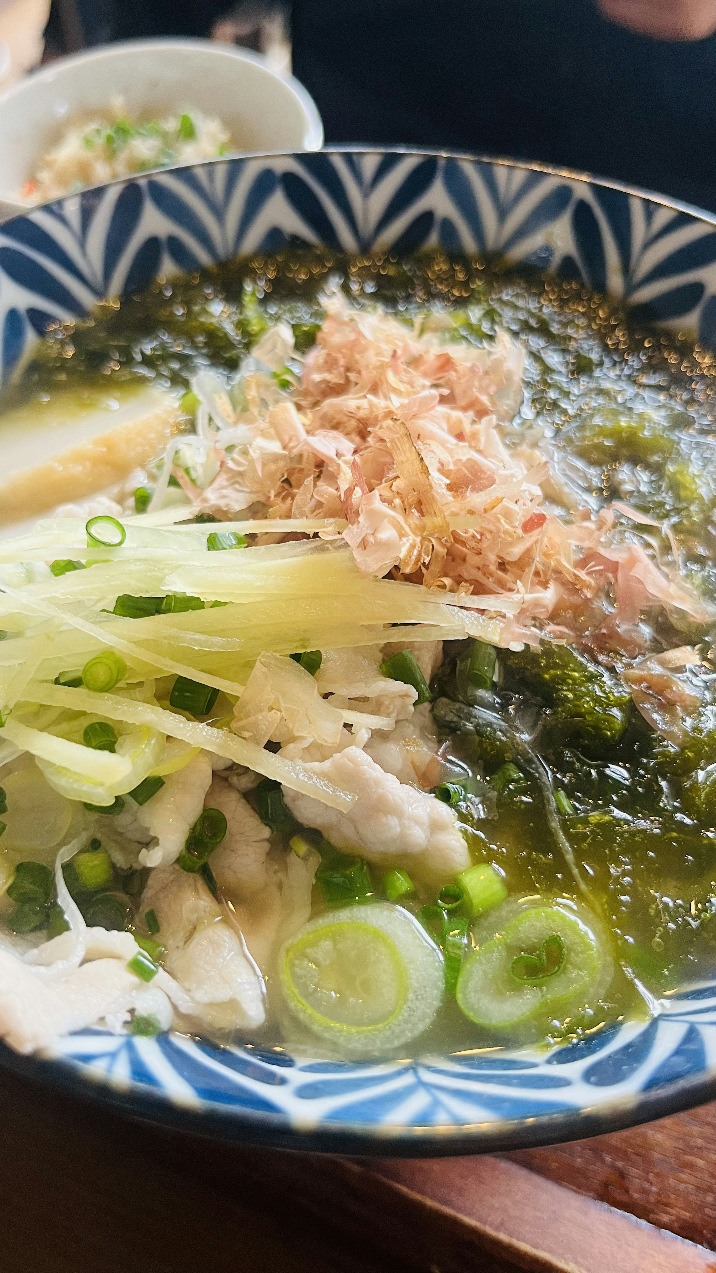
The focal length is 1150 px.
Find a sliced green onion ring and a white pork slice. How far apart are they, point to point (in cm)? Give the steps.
Sliced green onion ring: at (363, 978), depth ≈ 18.6 cm
White pork slice: at (384, 819), depth ≈ 19.2 cm
Gap across the image ≈ 2.5 cm
Depth gap = 19.2 - 18.6 = 0.6 cm
Distance = sqrt(gap across the image^2 + depth gap^2) = sqrt(2.5^2 + 0.6^2) = 2.6 cm
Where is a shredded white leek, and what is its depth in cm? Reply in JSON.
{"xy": [196, 737], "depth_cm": 19.0}
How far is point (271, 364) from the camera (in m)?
0.277
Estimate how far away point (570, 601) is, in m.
0.226
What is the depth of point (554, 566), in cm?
22.5
